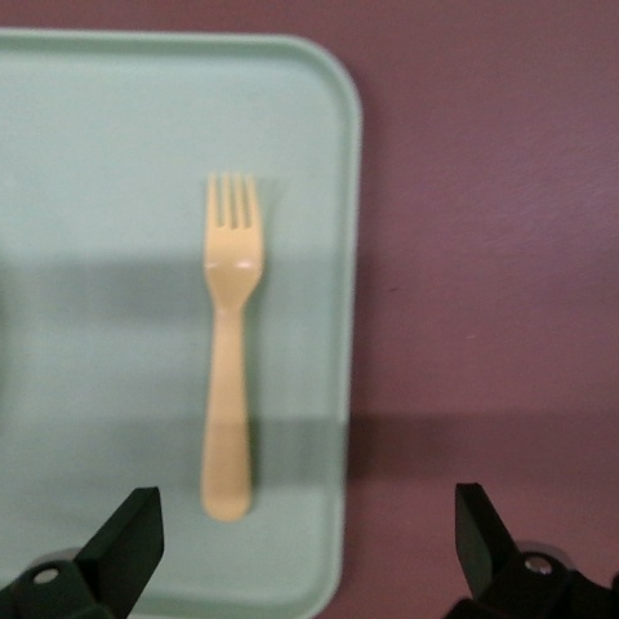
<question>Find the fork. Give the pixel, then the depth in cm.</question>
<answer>(231, 348), 22 centimeters</answer>
